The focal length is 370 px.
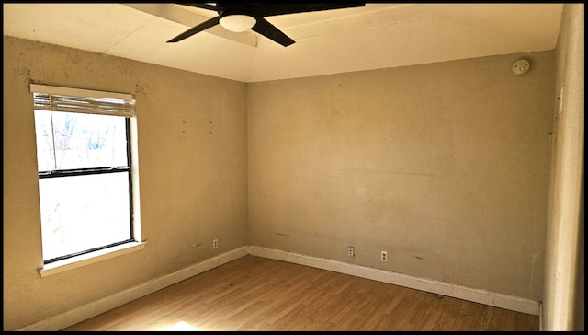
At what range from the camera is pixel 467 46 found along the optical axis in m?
3.13

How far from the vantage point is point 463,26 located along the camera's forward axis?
2777mm

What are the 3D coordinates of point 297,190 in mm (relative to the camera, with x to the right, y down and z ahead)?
(40, 291, 4555)

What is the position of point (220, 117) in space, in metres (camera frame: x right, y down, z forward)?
(-0.89, -0.61, 4.46)

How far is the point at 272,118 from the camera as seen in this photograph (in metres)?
4.67

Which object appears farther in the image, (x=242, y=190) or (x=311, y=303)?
(x=242, y=190)

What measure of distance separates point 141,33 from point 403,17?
205 cm

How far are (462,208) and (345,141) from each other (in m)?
1.39

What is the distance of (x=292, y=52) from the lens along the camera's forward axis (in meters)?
3.66

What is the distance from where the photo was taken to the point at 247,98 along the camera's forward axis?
4836 mm

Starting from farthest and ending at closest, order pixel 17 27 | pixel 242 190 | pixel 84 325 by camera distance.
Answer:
1. pixel 242 190
2. pixel 84 325
3. pixel 17 27

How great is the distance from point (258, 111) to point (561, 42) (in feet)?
10.6

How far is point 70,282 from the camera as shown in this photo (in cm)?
310

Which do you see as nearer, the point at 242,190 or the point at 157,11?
the point at 157,11

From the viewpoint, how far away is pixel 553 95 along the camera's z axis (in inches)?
120

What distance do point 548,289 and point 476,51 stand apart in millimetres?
1996

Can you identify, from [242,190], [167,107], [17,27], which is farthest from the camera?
[242,190]

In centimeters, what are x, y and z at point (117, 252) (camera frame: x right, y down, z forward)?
(-164, 79, 340)

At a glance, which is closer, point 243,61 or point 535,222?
point 535,222

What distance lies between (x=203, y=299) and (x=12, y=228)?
1685 millimetres

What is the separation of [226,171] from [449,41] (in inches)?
113

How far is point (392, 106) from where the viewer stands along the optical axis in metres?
3.80

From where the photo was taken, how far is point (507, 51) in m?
3.17
